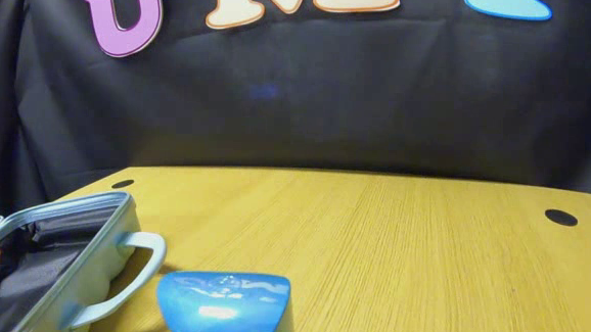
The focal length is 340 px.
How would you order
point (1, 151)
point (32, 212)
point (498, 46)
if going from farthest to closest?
point (1, 151)
point (498, 46)
point (32, 212)

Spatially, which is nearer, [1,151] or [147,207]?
[147,207]

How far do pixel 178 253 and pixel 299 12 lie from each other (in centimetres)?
51.8

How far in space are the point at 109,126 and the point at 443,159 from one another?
817 millimetres

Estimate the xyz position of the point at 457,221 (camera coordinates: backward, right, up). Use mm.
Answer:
(-400, 218, -73)

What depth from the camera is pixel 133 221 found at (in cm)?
36.8

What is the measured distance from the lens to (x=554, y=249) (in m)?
0.30

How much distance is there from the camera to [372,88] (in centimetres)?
57.1

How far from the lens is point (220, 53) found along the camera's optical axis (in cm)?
63.8

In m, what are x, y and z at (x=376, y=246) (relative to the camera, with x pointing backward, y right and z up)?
(-0.357, 0.094, -0.101)

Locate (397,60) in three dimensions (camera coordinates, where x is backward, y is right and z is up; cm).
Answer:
(-54.0, 17.8, 21.8)

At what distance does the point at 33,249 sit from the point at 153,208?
0.746 feet

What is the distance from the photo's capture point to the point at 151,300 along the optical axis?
276mm

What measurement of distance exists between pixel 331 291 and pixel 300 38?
0.51 meters

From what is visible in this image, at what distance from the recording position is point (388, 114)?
0.58 metres

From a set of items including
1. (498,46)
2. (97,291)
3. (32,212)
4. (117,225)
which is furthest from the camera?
(498,46)

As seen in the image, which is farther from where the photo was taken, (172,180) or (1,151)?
(1,151)

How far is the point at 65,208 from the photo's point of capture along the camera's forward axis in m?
0.39

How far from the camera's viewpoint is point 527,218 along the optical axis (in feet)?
1.28

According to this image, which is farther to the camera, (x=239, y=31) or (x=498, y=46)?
(x=239, y=31)

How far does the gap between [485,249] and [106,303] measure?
392 millimetres

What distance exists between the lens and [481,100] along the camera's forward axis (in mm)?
509

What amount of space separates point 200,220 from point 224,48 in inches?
15.90
